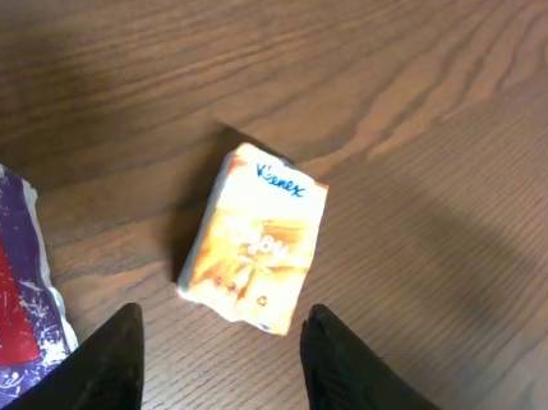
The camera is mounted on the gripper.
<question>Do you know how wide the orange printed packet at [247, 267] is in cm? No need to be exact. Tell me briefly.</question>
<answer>About 5 cm, judging by the image.</answer>
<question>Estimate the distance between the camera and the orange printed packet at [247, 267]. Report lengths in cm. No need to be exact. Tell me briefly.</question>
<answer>It's 17 cm away.</answer>
